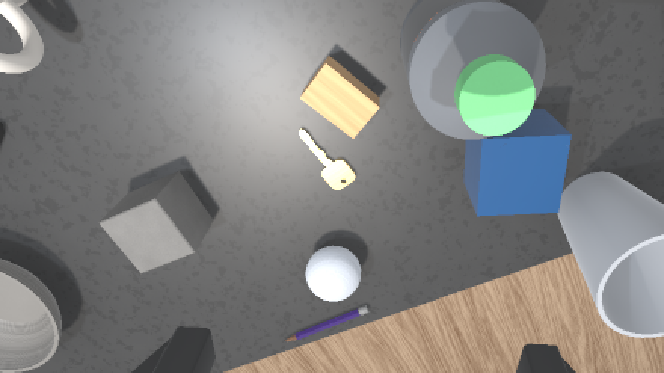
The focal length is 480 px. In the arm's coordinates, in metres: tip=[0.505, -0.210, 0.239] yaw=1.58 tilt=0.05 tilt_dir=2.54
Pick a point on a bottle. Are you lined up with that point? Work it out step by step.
Bottle: at (471, 62)
Spot straight below the gripper: (370, 85)
Error right in the picture ≈ 0.039 m
Error up in the picture ≈ 0.042 m
Picture right, in the arm's axes = (cos(yaw), sin(yaw)) = (cos(1.58), sin(1.58)) = (-0.009, 1.000)
Picture up, in the arm's axes = (-sin(yaw), cos(yaw)) = (-1.000, -0.009)
Move = error right × picture right + error up × picture up = 0.039 × (-0.009, 1.000) + 0.042 × (-1.000, -0.009) = (-0.042, 0.039) m
New position = tip + move = (0.505, -0.210) + (-0.042, 0.039) = (0.463, -0.171) m
Length of the move = √((-0.042)² + 0.039²) = 0.057 m
Lined up (within 0.02 m)? 0.057 ≥ 0.02, so no
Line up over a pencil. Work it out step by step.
Pencil: at (329, 323)
Spot straight below the gripper: (370, 85)
Error right in the picture ≈ -0.028 m
Error up in the picture ≈ -0.206 m
Picture right, in the arm's axes = (cos(yaw), sin(yaw)) = (cos(1.58), sin(1.58)) = (-0.009, 1.000)
Picture up, in the arm's axes = (-sin(yaw), cos(yaw)) = (-1.000, -0.009)
Move = error right × picture right + error up × picture up = -0.028 × (-0.009, 1.000) + (-0.206) × (-1.000, -0.009) = (0.206, -0.026) m
New position = tip + move = (0.505, -0.210) + (0.206, -0.026) = (0.711, -0.236) m
Length of the move = √(0.206² + (-0.026)²) = 0.208 m
Lined up before the move (within 0.02 m)? 0.208 ≥ 0.02, so no
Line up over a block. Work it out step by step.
Block: at (340, 97)
Spot straight below the gripper: (370, 85)
Error right in the picture ≈ -0.019 m
Error up in the picture ≈ -0.002 m
Picture right, in the arm's axes = (cos(yaw), sin(yaw)) = (cos(1.58), sin(1.58)) = (-0.009, 1.000)
Picture up, in the arm's axes = (-sin(yaw), cos(yaw)) = (-1.000, -0.009)
Move = error right × picture right + error up × picture up = -0.019 × (-0.009, 1.000) + (-0.002) × (-1.000, -0.009) = (0.002, -0.019) m
New position = tip + move = (0.505, -0.210) + (0.002, -0.019) = (0.507, -0.229) m
Length of the move = √(0.002² + (-0.019)²) = 0.019 m
Lined up before the move (within 0.02 m)? 0.019 < 0.02, so yes
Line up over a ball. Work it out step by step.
Ball: at (332, 274)
Spot straight below the gripper: (370, 85)
Error right in the picture ≈ -0.023 m
Error up in the picture ≈ -0.128 m
Picture right, in the arm's axes = (cos(yaw), sin(yaw)) = (cos(1.58), sin(1.58)) = (-0.009, 1.000)
Picture up, in the arm's axes = (-sin(yaw), cos(yaw)) = (-1.000, -0.009)
Move = error right × picture right + error up × picture up = -0.023 × (-0.009, 1.000) + (-0.128) × (-1.000, -0.009) = (0.128, -0.022) m
New position = tip + move = (0.505, -0.210) + (0.128, -0.022) = (0.633, -0.232) m
Length of the move = √(0.128² + (-0.022)²) = 0.130 m
Lined up before the move (within 0.02 m)? 0.130 ≥ 0.02, so no
